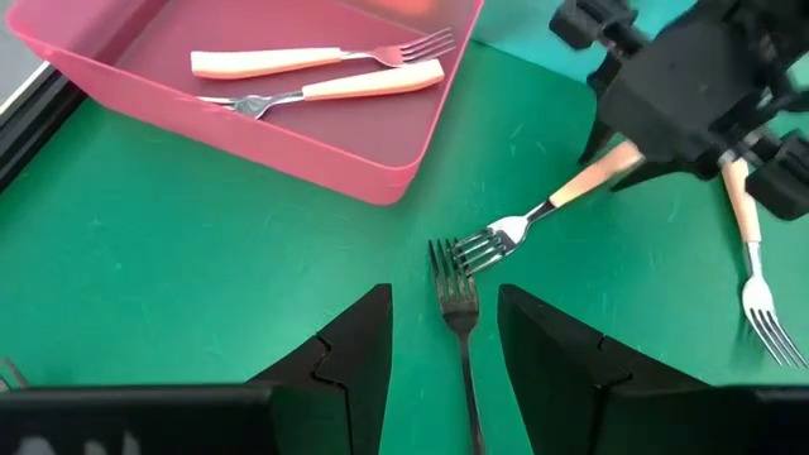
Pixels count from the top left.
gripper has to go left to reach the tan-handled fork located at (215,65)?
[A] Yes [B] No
A
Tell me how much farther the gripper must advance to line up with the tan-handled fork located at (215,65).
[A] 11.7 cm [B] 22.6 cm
B
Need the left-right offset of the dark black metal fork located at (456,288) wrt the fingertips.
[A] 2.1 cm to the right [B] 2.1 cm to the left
A
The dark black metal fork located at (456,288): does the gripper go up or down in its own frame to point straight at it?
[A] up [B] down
B
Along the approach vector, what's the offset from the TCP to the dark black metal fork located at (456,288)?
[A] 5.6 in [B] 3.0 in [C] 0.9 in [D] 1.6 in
A
